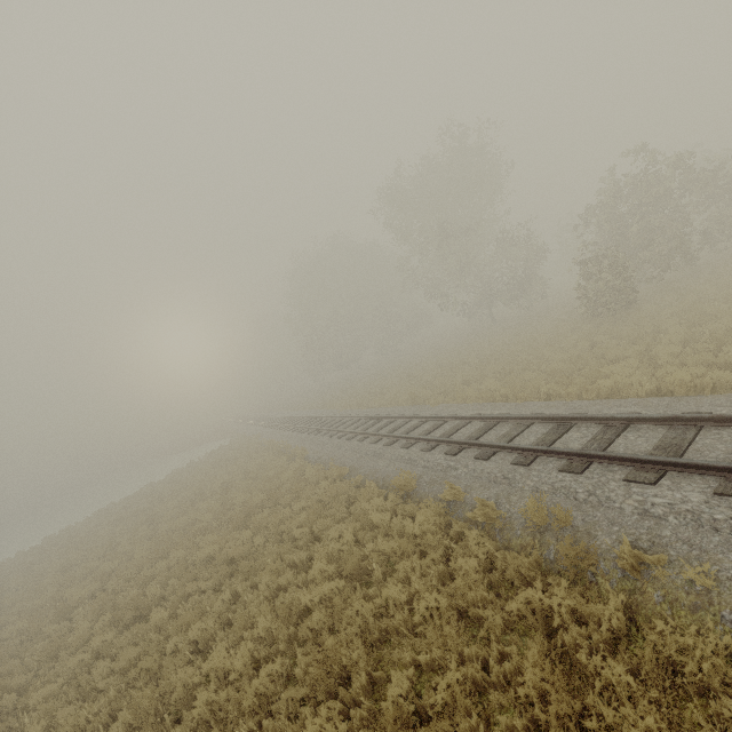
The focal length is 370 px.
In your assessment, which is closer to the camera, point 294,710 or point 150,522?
point 294,710

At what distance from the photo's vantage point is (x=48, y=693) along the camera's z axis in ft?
27.3

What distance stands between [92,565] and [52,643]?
6689 millimetres

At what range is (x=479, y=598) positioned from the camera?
573cm

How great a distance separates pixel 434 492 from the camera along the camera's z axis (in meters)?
9.22

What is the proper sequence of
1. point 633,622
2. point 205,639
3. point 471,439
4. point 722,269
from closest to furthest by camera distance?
point 633,622
point 205,639
point 471,439
point 722,269

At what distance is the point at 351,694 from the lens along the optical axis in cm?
518

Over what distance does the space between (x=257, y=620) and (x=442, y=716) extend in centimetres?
464

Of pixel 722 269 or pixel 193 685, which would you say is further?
pixel 722 269

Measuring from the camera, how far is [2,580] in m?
21.5

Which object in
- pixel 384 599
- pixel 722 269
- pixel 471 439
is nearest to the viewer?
pixel 384 599

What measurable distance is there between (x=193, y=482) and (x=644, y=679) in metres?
25.6

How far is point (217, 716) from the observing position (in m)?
5.96

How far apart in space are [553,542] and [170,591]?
35.5 feet

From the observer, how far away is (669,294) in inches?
674

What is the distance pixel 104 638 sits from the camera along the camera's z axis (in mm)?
9352

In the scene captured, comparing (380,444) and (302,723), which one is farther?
(380,444)

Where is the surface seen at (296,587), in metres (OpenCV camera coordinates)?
(-1.61, 5.16, 8.53)

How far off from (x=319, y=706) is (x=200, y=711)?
102 inches
